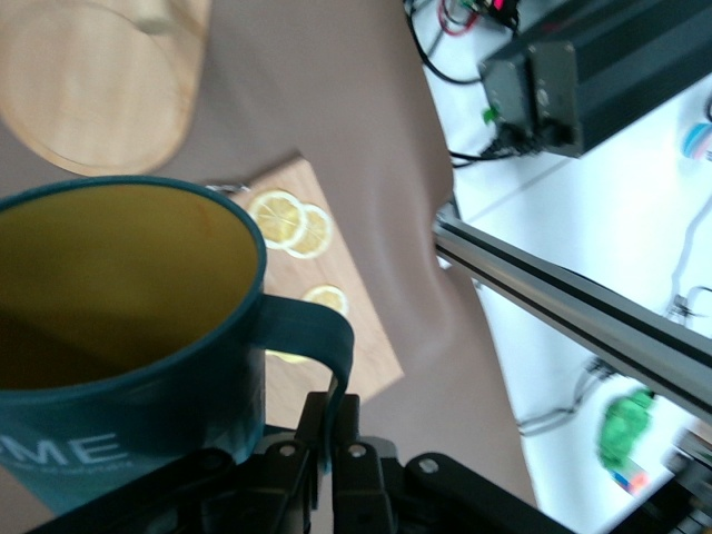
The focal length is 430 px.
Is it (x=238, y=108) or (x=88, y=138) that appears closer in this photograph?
(x=88, y=138)

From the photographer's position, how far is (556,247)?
2.227 ft

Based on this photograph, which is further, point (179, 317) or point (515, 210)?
point (515, 210)

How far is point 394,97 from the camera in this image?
0.45 m

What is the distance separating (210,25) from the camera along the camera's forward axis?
36.1 centimetres

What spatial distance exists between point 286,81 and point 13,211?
325mm

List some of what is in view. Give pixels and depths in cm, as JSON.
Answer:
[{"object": "cup", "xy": [122, 323], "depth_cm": 16.3}]

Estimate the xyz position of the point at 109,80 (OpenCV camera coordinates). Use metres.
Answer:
(-0.197, -0.151, 0.337)

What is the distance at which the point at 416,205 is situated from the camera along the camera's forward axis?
0.51m

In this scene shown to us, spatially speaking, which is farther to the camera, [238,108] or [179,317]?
[238,108]

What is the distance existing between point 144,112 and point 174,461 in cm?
32.9

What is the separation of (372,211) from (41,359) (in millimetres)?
374

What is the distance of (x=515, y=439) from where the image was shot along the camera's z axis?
32.60 inches

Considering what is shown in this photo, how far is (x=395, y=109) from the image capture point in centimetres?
45.8

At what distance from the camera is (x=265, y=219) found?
42.4 cm

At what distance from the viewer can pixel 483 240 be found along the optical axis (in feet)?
1.57

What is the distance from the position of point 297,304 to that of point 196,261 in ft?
0.17

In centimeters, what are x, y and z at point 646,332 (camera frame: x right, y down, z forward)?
(21.4, 4.5, 31.8)
